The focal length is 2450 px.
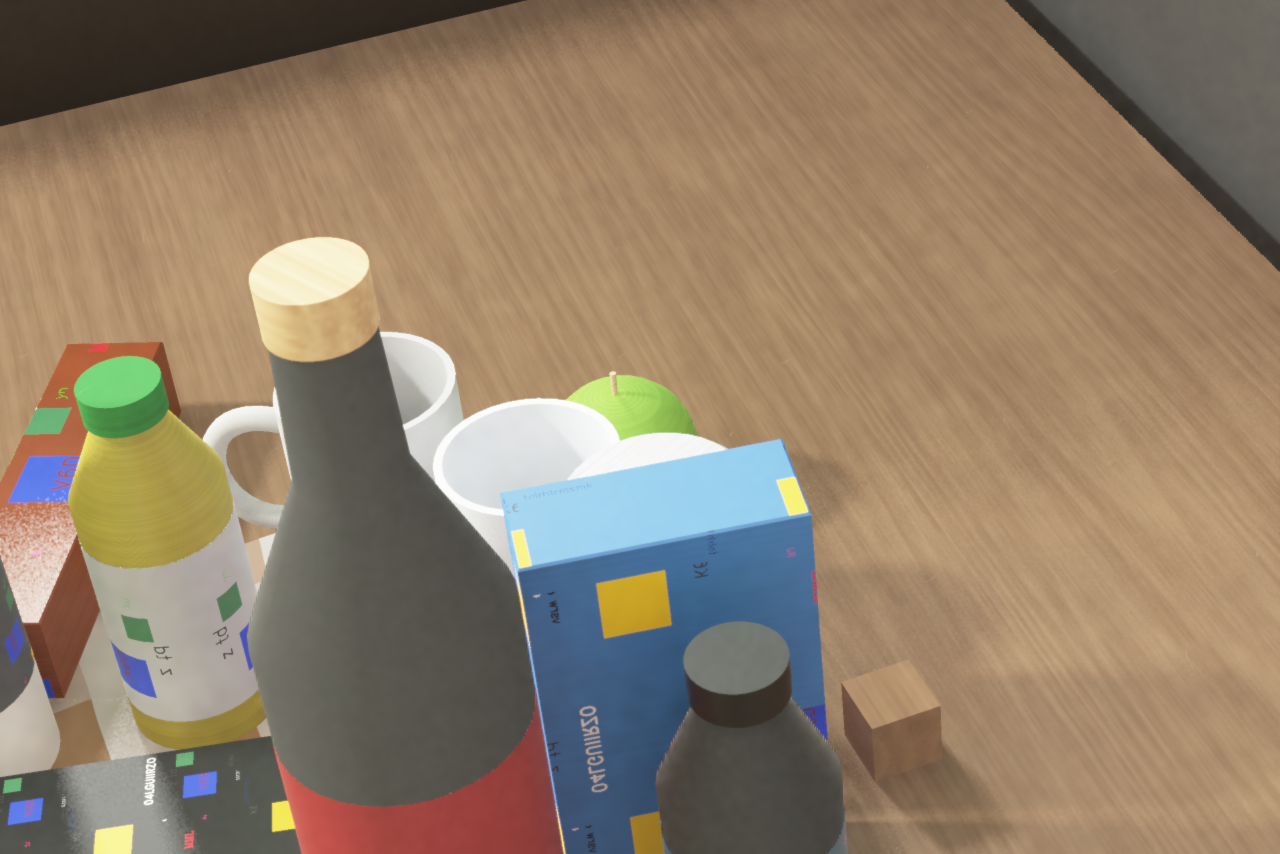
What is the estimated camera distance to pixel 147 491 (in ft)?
2.773

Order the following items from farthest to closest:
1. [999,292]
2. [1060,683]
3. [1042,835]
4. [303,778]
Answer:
[999,292] > [1060,683] > [1042,835] > [303,778]

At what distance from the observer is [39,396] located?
1104 mm

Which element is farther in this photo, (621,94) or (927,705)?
(621,94)

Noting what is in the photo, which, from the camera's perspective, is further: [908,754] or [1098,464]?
[1098,464]

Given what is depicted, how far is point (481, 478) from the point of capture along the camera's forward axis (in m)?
0.918

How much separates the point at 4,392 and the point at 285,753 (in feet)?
1.590

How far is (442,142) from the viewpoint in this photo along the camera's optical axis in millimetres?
1248

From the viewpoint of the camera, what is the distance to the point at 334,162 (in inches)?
48.94

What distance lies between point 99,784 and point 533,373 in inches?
11.97

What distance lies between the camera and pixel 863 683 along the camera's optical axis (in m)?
0.867

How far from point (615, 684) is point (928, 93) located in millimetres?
574

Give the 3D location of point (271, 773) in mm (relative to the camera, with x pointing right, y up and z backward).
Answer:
(-128, -121, -853)

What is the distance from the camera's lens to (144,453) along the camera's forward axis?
0.843 m

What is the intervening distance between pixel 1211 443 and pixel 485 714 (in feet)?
1.433

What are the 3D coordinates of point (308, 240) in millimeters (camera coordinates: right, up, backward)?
(-84, 47, -618)

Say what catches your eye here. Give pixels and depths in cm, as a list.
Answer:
- bottle (383,604): 64.0 cm

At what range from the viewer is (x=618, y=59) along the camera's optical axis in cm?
129.9
